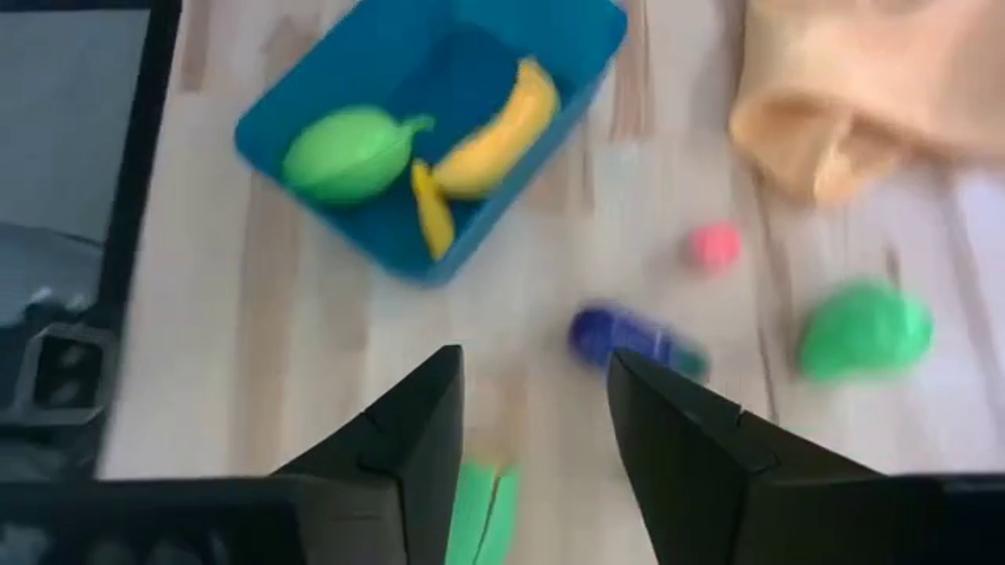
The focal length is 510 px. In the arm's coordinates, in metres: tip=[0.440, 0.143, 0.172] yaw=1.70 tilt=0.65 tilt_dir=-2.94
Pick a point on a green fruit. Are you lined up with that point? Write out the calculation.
Green fruit: at (349, 153)
Where the gripper would land if lowered straight down: (536, 405)
Offset right in the picture ≈ -0.096 m
Offset up in the picture ≈ 0.124 m
Picture right, in the arm's axes = (cos(yaw), sin(yaw)) = (cos(1.70), sin(1.70)) = (-0.129, 0.992)
Picture up, in the arm's axes = (-sin(yaw), cos(yaw)) = (-0.992, -0.129)
Move = offset right * picture right + offset up * picture up = -0.096 * (-0.129, 0.992) + 0.124 * (-0.992, -0.129) = (-0.111, -0.111) m
New position = tip + move = (0.440, 0.143) + (-0.111, -0.111) = (0.329, 0.032) m
Length of the move = sqrt((-0.111)^2 + (-0.111)^2) = 0.157 m
Lined up (within 0.02 m)? 0.157 >= 0.02, so no
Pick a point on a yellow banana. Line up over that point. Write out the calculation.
Yellow banana: at (495, 129)
Where the gripper would land if lowered straight down: (536, 405)
Offset right in the picture ≈ -0.021 m
Offset up in the picture ≈ 0.149 m
Picture right, in the arm's axes = (cos(yaw), sin(yaw)) = (cos(1.70), sin(1.70)) = (-0.129, 0.992)
Picture up, in the arm's axes = (-sin(yaw), cos(yaw)) = (-0.992, -0.129)
Move = offset right * picture right + offset up * picture up = -0.021 * (-0.129, 0.992) + 0.149 * (-0.992, -0.129) = (-0.145, -0.040) m
New position = tip + move = (0.440, 0.143) + (-0.145, -0.040) = (0.295, 0.103) m
Length of the move = sqrt((-0.145)^2 + (-0.040)^2) = 0.150 m
Already lined up (within 0.02 m)? 0.150 >= 0.02, so no
